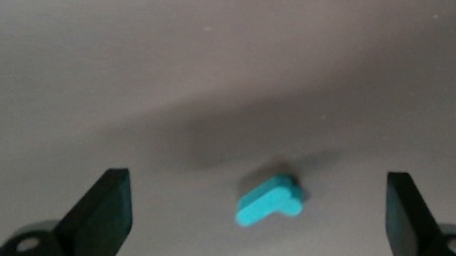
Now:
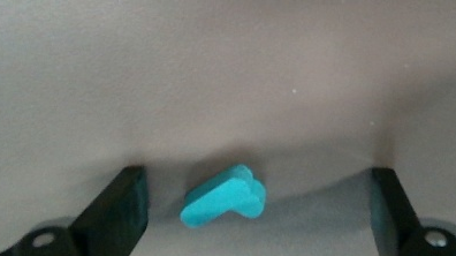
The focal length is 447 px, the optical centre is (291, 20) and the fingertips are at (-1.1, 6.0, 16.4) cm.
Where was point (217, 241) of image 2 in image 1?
[265, 237]
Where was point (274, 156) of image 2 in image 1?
[307, 163]
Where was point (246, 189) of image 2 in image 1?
[287, 194]
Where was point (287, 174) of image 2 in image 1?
[320, 179]
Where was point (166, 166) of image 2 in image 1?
[218, 176]
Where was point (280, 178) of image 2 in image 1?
[315, 182]
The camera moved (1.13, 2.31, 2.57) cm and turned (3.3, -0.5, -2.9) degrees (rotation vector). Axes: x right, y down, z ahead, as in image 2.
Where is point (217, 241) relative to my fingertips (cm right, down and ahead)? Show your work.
In image 1: (265, 237)
Lens distortion: small
Corrected for the turn = (265, 237) rotated by (-3.3, 0.5, 2.9) degrees = (256, 268)
Shift in x = 256 − 217 = 39 px
Pixels from centre = 256 − 291 = -35 px
Depth = (focal length × move right − pixels from centre × move ahead) / shift = (447 × 1.13 − (-35) × 2.57) / 39 = (505.11 − (-89.95)) / 39 = 595.06 / 39 = 15.3 cm
Right of the camera = (x − centre x) × depth / focal length = (217 − 291) × 15.3 / 447 = -2.5 cm
Down from the camera = (y − centre y) × depth / focal length = (241 − 20) × 15.3 / 447 = 7.6 cm
Offset = (right, down, depth) − fingertips = (-2.5, 7.6, 15.3) − (-1.1, 6.0, 16.4) = (-1.4, 1.6, -1.1) cm
Between the fingers? maybe
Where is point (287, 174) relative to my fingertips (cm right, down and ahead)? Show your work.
In image 1: (320, 179)
Lens distortion: small
Corrected for the turn = (320, 179) rotated by (-3.3, 0.5, 2.9) degrees = (316, 210)
Shift in y = 210 − 174 = 36 px
Pixels from centre = 210 − 20 = 190 px
Depth = (focal length × move down − pixels from centre × move ahead) / shift = (447 × 2.31 − 190 × 2.57) / 36 = (1032.57 − 488.3) / 36 = 544.27 / 36 = 15.1 cm
Right of the camera = (x − centre x) × depth / focal length = (287 − 291) × 15.1 / 447 = -0.1 cm
Down from the camera = (y − centre y) × depth / focal length = (174 − 20) × 15.1 / 447 = 5.2 cm
Offset = (right, down, depth) − fingertips = (-0.1, 5.2, 15.1) − (-1.1, 6.0, 16.4) = (1.0, -0.8, -1.3) cm
Between the fingers? yes
